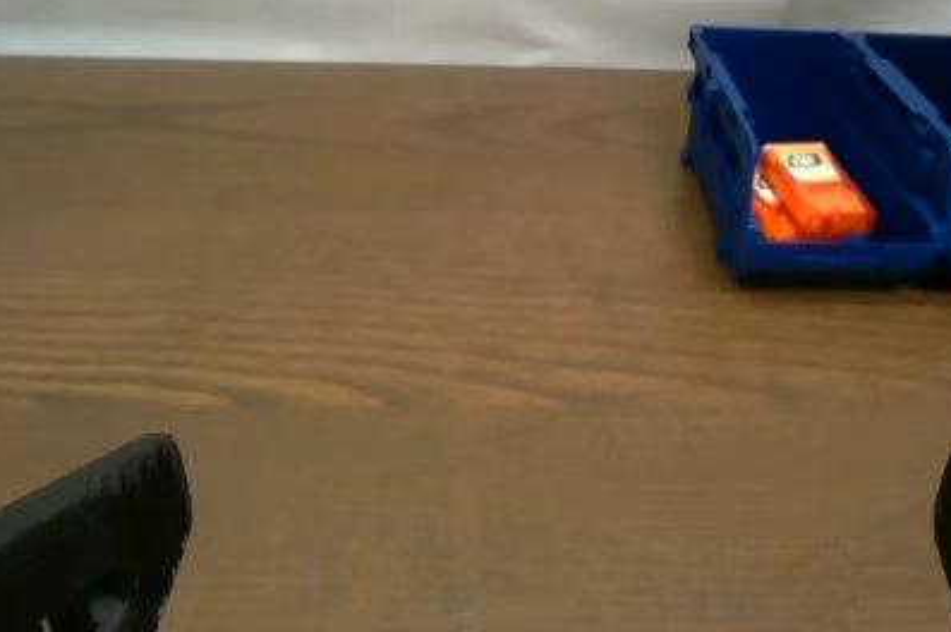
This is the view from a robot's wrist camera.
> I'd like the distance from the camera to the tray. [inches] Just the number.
14.1
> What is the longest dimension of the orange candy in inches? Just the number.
2.4
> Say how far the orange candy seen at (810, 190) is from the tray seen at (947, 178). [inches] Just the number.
2.4
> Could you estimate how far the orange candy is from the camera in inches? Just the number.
15.1
